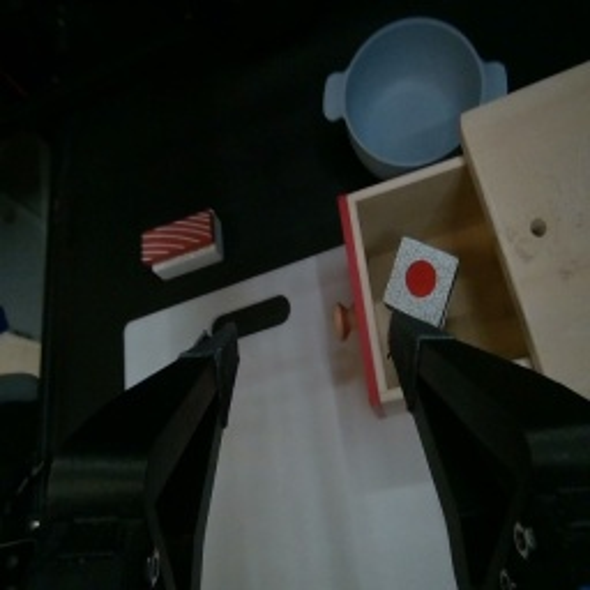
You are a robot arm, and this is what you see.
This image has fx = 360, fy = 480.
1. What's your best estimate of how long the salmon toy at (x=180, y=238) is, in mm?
88
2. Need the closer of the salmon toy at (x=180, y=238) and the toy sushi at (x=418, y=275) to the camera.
toy sushi
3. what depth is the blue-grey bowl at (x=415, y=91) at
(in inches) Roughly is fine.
15
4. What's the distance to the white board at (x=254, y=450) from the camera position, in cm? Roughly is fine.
34
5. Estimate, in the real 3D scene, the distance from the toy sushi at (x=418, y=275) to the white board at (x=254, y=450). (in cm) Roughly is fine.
19
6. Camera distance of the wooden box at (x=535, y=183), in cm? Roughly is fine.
23
